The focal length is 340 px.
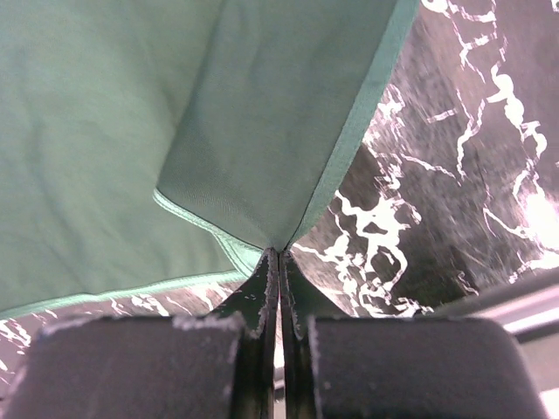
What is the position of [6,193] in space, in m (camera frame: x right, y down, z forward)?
(-0.184, -0.013, 0.225)

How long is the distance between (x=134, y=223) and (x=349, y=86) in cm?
16.4

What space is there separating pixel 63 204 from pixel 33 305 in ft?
0.367

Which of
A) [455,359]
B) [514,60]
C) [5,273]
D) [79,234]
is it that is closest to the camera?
[455,359]

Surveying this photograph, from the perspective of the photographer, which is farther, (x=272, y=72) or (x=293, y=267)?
(x=272, y=72)

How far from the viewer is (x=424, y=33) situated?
16.7 cm

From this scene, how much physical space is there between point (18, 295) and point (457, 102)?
1.128ft

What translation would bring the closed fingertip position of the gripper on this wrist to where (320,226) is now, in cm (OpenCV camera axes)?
(2.6, -1.1, 7.6)

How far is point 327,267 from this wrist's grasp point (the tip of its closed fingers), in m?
0.101

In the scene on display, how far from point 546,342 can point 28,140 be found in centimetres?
25.6

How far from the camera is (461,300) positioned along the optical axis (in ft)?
0.827

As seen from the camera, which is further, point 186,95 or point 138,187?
point 138,187

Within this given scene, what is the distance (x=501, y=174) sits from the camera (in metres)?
0.201

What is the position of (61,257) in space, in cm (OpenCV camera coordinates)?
(-16.4, 3.2, 25.1)

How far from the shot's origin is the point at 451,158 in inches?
7.79

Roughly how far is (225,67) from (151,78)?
0.043m

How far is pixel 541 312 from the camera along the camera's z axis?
25.4cm

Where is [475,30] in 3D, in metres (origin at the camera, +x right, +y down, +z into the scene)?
(0.094, -0.089, 0.165)

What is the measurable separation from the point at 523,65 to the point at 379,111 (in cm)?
7.4

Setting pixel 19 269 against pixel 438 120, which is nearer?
pixel 438 120

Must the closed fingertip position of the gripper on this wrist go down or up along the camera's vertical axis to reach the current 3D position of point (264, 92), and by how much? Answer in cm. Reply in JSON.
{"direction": "up", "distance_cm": 8.2}

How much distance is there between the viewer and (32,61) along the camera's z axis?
0.183 meters

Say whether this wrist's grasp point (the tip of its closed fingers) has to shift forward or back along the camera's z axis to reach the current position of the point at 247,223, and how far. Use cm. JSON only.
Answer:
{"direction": "forward", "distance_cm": 4.8}

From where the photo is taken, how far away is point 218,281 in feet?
0.830

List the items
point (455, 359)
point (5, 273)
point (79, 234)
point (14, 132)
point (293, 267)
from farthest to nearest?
point (5, 273), point (79, 234), point (14, 132), point (293, 267), point (455, 359)

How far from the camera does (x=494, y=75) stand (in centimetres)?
17.5

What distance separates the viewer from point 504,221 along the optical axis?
0.711 ft
